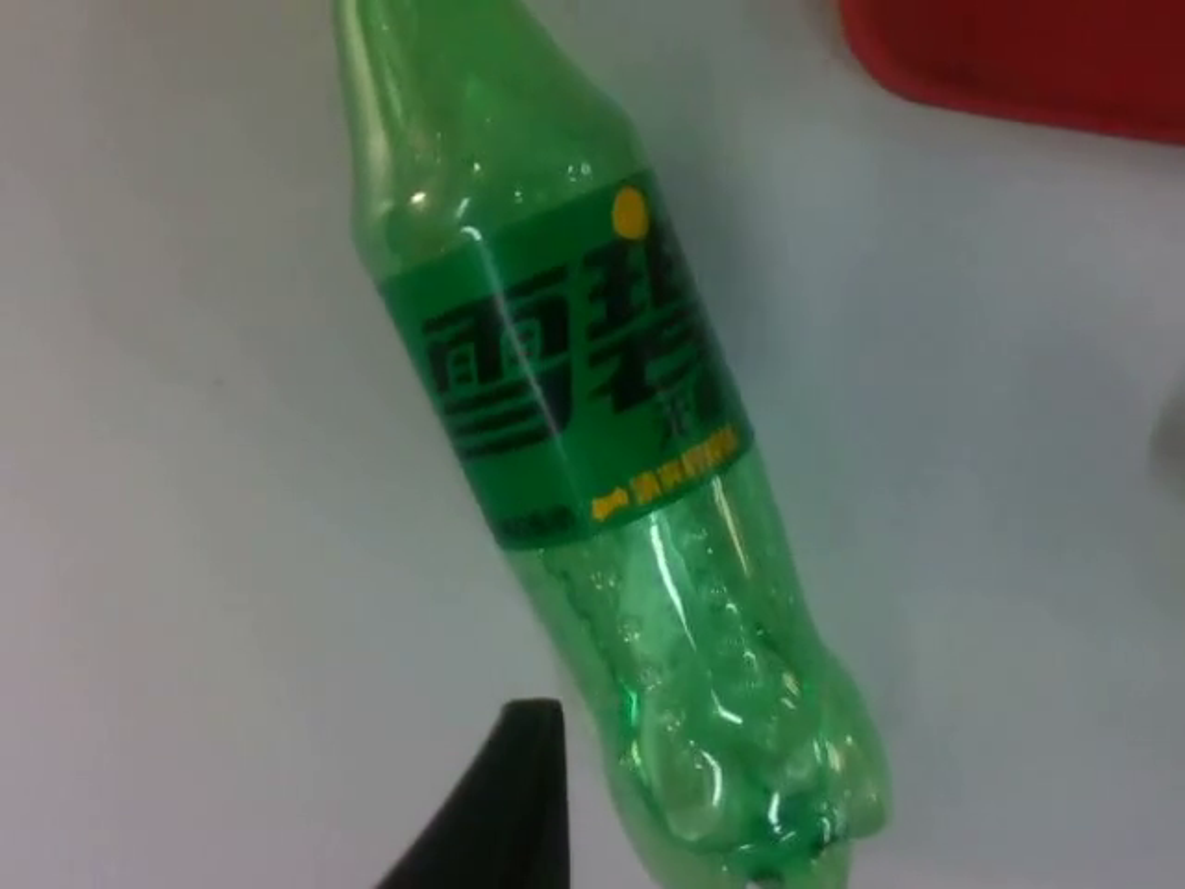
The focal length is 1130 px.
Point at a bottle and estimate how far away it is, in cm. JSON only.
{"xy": [515, 241], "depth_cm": 21.0}
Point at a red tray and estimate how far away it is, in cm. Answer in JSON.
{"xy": [1097, 65], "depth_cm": 27.7}
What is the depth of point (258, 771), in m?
0.274
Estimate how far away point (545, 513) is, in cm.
22.5
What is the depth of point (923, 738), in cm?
30.1
